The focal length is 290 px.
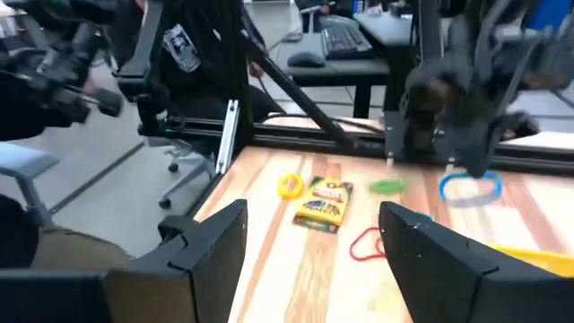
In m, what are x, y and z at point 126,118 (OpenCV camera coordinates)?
(-1.552, -0.424, 2.797)

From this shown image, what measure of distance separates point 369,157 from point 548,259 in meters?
0.32

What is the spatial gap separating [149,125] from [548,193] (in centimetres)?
80.3

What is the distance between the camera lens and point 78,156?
2.24m

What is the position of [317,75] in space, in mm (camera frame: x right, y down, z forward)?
(93, -264, 882)

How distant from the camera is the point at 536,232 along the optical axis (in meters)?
0.41

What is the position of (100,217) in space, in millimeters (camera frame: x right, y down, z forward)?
(-1083, 317, 1667)

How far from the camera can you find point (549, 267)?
0.32m

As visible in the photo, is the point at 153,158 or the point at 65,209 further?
the point at 153,158

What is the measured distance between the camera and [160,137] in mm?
699

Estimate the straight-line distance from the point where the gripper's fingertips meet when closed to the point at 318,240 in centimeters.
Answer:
32.4

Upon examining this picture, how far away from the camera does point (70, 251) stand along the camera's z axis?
65.4 centimetres

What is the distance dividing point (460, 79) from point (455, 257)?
0.28 metres

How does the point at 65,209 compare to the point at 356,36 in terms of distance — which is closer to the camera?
the point at 356,36

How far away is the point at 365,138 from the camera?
0.62 m

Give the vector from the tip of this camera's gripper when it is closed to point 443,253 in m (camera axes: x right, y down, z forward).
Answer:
(0.027, 0.003, -0.040)

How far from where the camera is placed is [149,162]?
2122mm

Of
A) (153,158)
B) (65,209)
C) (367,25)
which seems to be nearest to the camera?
(367,25)

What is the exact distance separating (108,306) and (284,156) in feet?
1.88

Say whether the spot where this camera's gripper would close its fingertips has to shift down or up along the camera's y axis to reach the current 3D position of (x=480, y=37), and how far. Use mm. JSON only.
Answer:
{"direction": "up", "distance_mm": 153}

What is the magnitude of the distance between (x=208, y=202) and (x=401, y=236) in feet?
1.46

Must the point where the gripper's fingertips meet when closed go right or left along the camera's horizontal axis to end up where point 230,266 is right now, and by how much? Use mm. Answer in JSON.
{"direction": "left", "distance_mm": 27}

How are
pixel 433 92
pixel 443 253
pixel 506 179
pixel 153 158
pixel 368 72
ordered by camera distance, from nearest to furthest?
pixel 443 253 → pixel 433 92 → pixel 506 179 → pixel 368 72 → pixel 153 158

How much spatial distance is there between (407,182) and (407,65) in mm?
468

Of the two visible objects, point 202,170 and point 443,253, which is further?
point 202,170

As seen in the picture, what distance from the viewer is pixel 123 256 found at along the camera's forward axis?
69.8 centimetres

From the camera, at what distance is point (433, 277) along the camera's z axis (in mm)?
73
